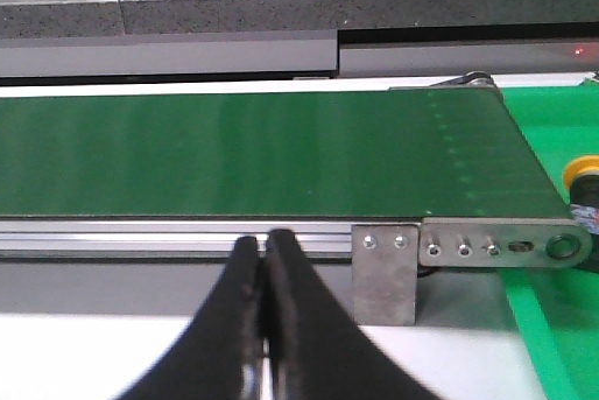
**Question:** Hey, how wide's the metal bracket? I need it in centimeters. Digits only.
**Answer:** 3.4

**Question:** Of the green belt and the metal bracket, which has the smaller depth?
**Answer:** metal bracket

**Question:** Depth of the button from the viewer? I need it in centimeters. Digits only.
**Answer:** 35.5

